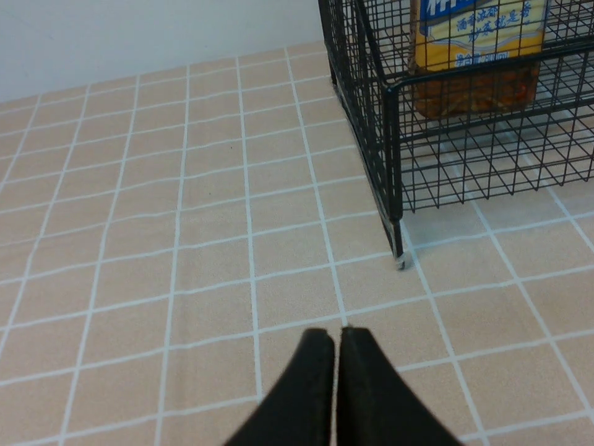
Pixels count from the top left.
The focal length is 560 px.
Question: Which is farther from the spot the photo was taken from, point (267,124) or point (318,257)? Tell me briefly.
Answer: point (267,124)

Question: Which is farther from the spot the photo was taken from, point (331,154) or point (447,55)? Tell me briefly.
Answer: point (331,154)

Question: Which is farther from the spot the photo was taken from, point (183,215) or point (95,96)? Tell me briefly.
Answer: point (95,96)

